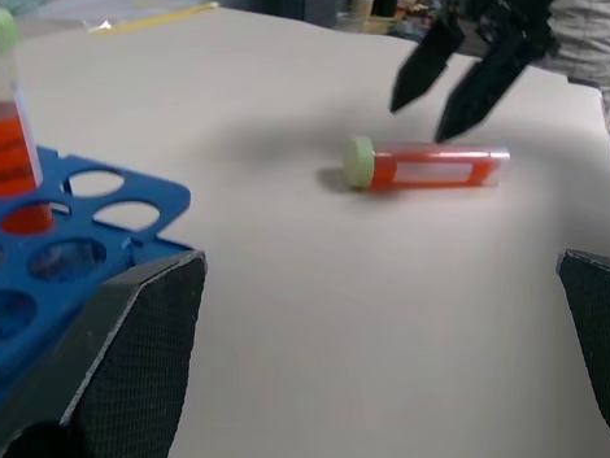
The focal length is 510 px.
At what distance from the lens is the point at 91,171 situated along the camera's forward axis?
0.850ft

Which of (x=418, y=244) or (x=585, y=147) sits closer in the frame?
(x=418, y=244)

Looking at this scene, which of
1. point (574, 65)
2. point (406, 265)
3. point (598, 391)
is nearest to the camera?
point (598, 391)

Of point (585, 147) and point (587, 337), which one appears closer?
point (587, 337)

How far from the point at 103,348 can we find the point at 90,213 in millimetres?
173

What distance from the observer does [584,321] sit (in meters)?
0.090

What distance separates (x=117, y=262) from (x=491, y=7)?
0.811 ft

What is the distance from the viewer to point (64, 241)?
0.679 ft

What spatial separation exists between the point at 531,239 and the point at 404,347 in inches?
5.13

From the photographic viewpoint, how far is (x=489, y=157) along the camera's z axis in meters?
0.346

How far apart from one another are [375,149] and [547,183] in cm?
13.9

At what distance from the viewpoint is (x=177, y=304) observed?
88mm

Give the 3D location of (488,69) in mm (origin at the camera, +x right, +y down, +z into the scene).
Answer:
(105, -92, 287)

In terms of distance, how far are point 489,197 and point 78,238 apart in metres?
0.256

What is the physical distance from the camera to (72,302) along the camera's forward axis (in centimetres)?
18.0

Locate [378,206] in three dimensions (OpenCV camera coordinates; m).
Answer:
(0.047, -0.014, 0.324)

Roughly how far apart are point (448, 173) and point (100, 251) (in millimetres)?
230

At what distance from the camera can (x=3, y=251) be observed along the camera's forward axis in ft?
0.662

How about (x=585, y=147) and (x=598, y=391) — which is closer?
(x=598, y=391)

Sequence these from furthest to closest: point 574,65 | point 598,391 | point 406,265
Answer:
point 574,65 > point 406,265 > point 598,391

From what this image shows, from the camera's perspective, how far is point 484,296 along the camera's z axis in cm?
25.7

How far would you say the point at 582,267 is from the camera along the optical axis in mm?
91

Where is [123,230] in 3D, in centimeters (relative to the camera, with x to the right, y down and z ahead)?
(-7.5, 0.0, 21.7)
